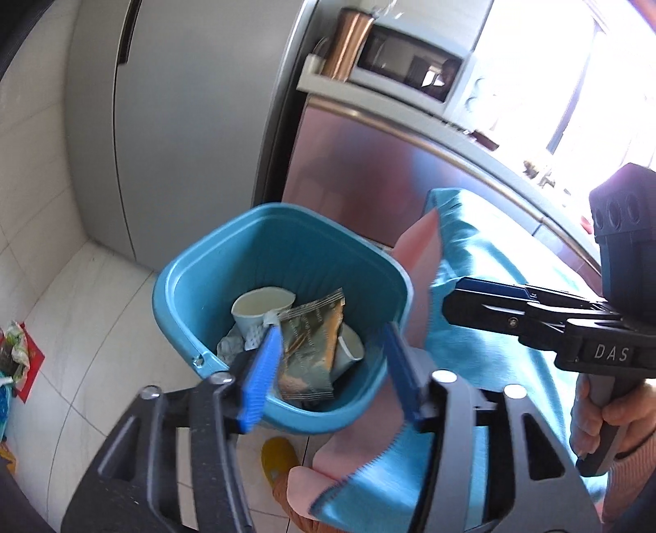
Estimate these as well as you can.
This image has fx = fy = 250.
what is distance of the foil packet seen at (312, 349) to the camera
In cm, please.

The foil packet seen at (312, 349) sits about 23.8 centimetres away.

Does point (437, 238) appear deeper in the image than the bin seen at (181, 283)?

yes

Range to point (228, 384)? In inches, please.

The depth is 2.8 inches.

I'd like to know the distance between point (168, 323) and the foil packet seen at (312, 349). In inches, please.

I'd say 5.5 inches.

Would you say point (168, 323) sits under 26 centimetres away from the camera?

yes

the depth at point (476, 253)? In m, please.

Maybe 0.230 metres.

